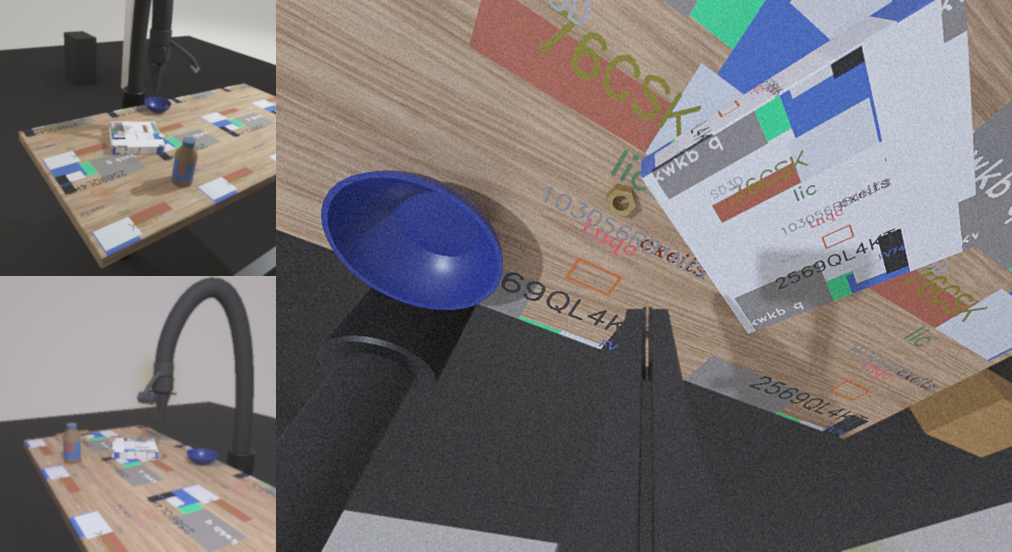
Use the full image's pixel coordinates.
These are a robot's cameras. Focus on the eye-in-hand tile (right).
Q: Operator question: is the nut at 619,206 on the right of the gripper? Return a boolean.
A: False
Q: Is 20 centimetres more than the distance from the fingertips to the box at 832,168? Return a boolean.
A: True
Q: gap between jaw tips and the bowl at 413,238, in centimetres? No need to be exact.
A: About 19 centimetres straight-line.
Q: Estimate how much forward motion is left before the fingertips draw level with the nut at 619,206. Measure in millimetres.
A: 109 millimetres.
